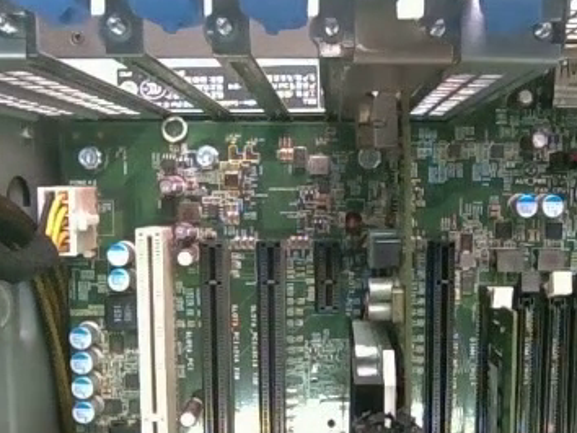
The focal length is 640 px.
### Work out how far point column 550, row 285 is from point column 131, row 204. (in cm)
15.1 cm

### point column 457, row 108 further from lens than point column 136, row 15
yes

### How far is point column 550, row 285 from where the picture was taken in cm?
21.2 cm

### how far between point column 457, row 108 and point column 445, row 144
(in cm)
3.2 cm

### i need the depth for point column 136, row 368
(in cm)
24.0 cm

### Say the depth of point column 445, row 144. (in cm)
22.9 cm

### Guess how far point column 131, row 204 is from the lens. (in cm)
23.8 cm

